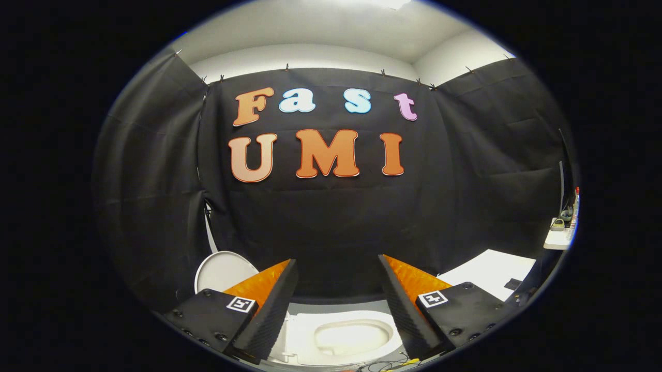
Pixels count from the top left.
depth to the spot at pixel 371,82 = 106.2 cm
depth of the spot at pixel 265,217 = 103.3 cm
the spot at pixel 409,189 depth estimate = 114.6 cm
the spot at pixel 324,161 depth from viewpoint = 102.6 cm
